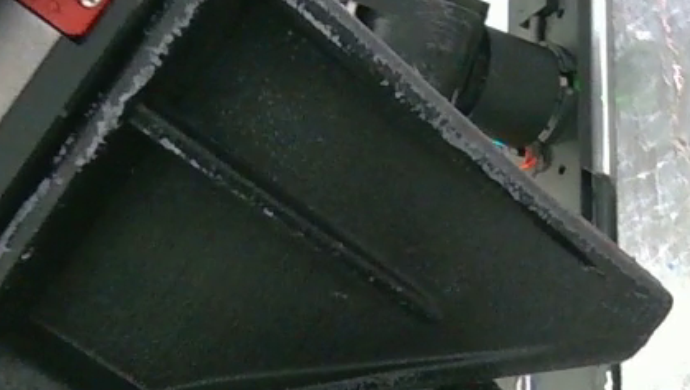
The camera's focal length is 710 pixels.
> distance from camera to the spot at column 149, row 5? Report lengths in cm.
8.1
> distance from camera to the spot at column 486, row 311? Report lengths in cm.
9.9
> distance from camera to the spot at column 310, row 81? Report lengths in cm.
9.1
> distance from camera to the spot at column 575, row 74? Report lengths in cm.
40.4
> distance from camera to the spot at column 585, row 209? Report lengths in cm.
37.2
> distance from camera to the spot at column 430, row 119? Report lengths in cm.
9.3
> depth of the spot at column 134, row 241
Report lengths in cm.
9.3
